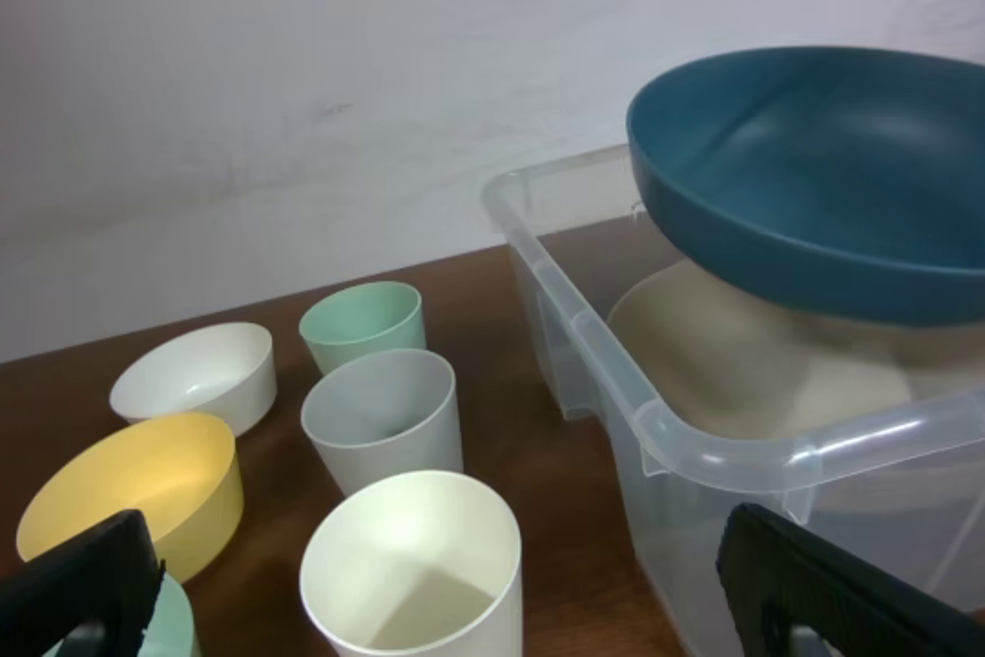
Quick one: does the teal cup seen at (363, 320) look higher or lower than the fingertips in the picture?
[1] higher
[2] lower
[1] higher
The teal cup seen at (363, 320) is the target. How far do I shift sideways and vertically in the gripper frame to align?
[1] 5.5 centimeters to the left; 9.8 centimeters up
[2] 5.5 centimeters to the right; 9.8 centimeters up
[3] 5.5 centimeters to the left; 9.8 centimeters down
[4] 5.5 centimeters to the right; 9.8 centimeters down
[3] 5.5 centimeters to the left; 9.8 centimeters down
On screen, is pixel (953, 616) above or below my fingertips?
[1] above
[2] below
[2] below
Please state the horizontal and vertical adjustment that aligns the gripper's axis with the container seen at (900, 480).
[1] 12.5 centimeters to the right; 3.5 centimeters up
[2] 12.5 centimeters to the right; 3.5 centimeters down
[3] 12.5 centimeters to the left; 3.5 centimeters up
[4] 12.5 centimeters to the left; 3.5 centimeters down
[2] 12.5 centimeters to the right; 3.5 centimeters down
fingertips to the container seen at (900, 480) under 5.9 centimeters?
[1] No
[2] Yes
[1] No
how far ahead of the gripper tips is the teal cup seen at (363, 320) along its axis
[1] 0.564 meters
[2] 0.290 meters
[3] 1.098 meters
[2] 0.290 meters
